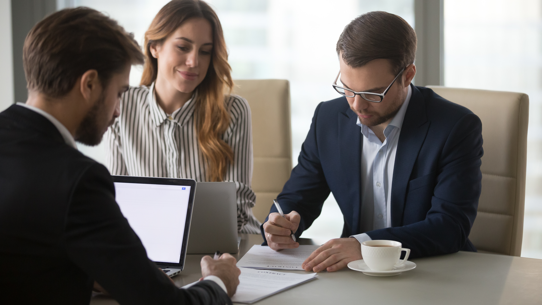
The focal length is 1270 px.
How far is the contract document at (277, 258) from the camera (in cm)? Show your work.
Edge pixels: (236, 265), (318, 246)
Physical size ≈ 21.0 cm
Size in pixels = √((318 - 236)² + (265 - 246)²) = 84 px
Depth = focal length · physical size / size in pixels = 1270 · 21.0 / 84 = 317.5 cm
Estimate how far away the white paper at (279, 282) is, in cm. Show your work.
Edge pixels: (239, 269), (316, 275)
Physical size ≈ 18.2 cm
Size in pixels = √((316 - 239)² + (275 - 269)²) = 77 px
Depth = focal length · physical size / size in pixels = 1270 · 18.2 / 77 = 300.2 cm
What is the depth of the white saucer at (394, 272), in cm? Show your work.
Edge pixels: (347, 266), (415, 267)
Physical size ≈ 16.3 cm
Size in pixels = √((415 - 347)² + (267 - 266)²) = 68 px
Depth = focal length · physical size / size in pixels = 1270 · 16.3 / 68 = 304.4 cm
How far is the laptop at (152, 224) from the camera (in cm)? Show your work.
Edge pixels: (169, 178), (169, 276)
Physical size ≈ 24.1 cm
Size in pixels = 276 - 178 = 98 px
Depth = focal length · physical size / size in pixels = 1270 · 24.1 / 98 = 312.3 cm
